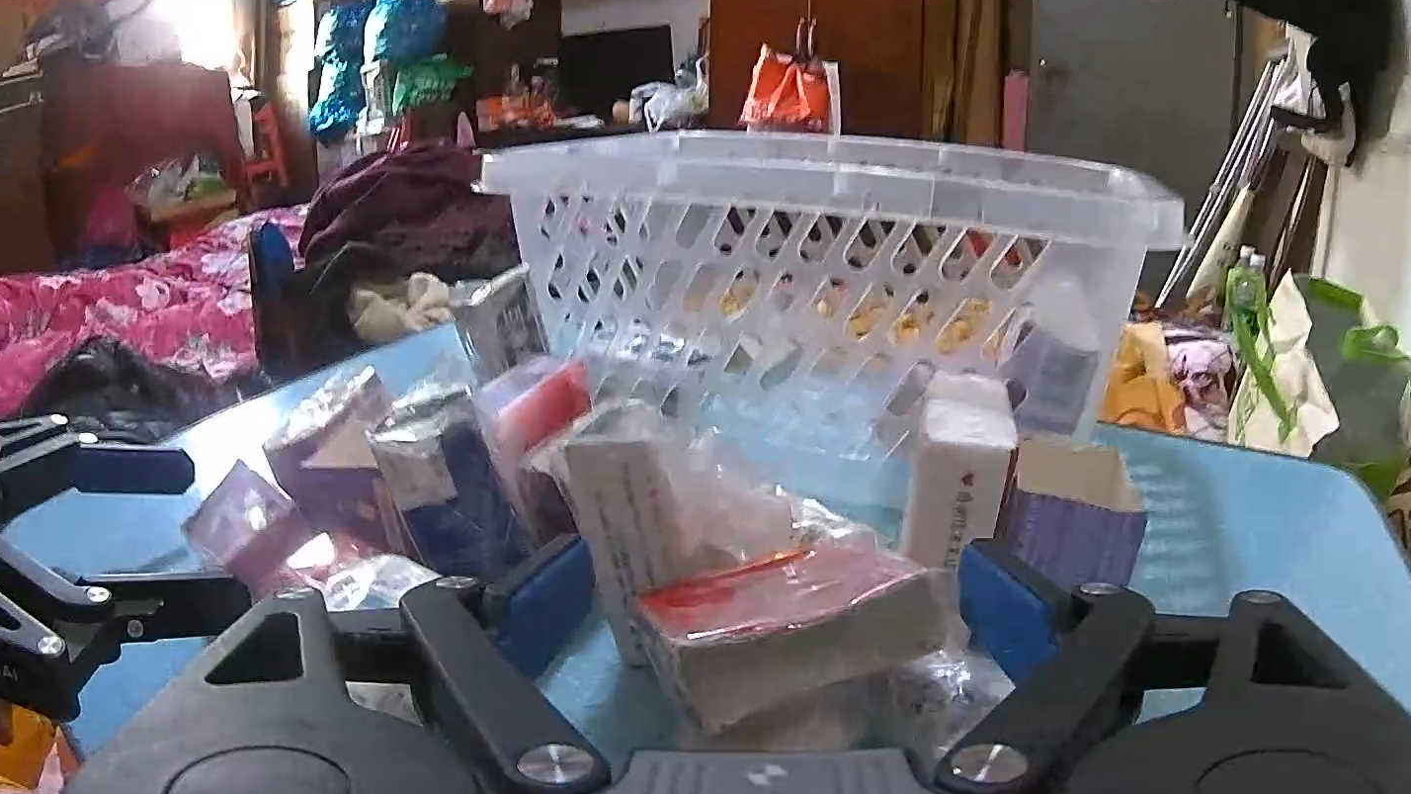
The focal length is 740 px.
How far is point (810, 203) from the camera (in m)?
0.235
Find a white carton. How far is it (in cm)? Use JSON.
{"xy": [959, 485], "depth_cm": 18.2}
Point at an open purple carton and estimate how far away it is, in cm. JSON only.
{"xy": [1078, 514], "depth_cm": 18.3}
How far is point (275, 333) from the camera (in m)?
0.900
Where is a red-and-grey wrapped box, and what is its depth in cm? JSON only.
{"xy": [796, 621], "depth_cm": 12.2}
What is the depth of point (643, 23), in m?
3.012
